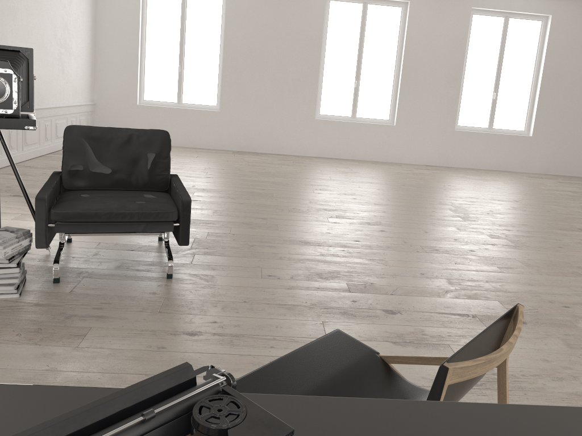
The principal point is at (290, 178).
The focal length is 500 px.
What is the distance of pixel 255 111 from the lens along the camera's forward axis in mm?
10817

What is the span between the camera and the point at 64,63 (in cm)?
885

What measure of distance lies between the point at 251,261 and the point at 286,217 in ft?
5.05

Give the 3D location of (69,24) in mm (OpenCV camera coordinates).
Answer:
(-3944, -2725, 8928)

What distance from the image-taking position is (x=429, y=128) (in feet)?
36.4

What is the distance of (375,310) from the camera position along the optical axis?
3.27 meters

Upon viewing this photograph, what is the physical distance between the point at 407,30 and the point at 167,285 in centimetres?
892

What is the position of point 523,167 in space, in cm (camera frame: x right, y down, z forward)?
(526, -24, 1138)

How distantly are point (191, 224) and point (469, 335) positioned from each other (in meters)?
2.83

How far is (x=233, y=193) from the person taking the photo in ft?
21.4

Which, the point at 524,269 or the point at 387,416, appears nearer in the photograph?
the point at 387,416

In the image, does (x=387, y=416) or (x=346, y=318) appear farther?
(x=346, y=318)

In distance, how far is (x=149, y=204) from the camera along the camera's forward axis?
11.2ft

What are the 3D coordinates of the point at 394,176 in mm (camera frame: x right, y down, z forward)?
(1876, -18, 9089)

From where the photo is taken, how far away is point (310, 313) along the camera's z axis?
10.4 ft

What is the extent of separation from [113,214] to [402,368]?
200 cm

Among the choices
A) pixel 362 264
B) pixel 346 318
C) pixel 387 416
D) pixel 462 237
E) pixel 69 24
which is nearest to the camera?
pixel 387 416

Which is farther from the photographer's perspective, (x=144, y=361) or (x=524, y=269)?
(x=524, y=269)

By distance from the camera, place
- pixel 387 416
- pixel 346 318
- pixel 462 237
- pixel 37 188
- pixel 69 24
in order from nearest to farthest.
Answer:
pixel 387 416
pixel 346 318
pixel 462 237
pixel 37 188
pixel 69 24

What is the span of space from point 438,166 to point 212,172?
559cm

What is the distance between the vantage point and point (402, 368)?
2590 millimetres

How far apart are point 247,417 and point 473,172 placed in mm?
10711

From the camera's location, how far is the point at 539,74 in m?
11.2
